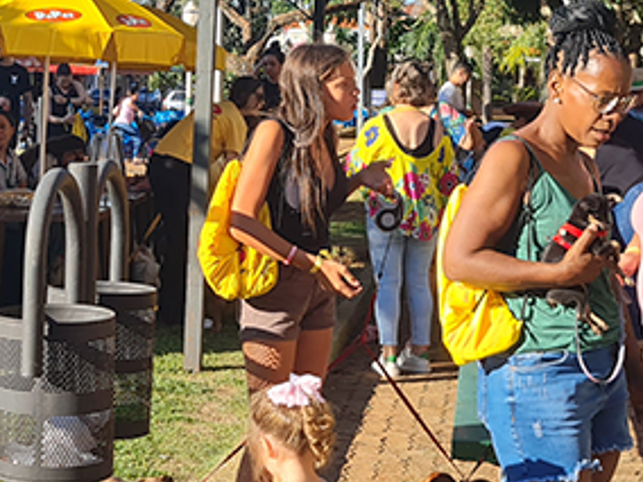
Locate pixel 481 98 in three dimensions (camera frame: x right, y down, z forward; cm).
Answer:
(513, -458, 4553)

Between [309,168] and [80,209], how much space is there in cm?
82

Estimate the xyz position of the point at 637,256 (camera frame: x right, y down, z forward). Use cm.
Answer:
(107, 5, 476)

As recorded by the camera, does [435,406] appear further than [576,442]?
Yes

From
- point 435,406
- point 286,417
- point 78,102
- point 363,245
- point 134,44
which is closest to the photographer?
point 286,417

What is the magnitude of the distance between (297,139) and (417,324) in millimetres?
4136

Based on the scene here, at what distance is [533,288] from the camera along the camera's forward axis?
11.9 feet

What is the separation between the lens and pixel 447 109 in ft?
43.7

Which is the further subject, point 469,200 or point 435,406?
point 435,406

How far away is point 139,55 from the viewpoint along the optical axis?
11472mm

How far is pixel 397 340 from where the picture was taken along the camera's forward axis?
28.9ft

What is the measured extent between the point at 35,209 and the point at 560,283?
1495 millimetres

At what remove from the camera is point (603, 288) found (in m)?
3.80

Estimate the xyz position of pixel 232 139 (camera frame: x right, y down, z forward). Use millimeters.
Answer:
(-577, -662, 9323)

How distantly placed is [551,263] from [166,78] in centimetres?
4890

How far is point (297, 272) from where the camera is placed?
4.75 metres

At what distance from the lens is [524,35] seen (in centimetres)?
4697

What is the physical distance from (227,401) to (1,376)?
3442 millimetres

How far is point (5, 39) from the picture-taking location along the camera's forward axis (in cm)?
1060

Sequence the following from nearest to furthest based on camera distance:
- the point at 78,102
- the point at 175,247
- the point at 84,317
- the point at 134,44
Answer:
the point at 84,317 < the point at 175,247 < the point at 134,44 < the point at 78,102

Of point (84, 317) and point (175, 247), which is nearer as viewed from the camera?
point (84, 317)

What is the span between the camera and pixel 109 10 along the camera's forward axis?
11.4m

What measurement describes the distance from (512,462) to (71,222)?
159 centimetres
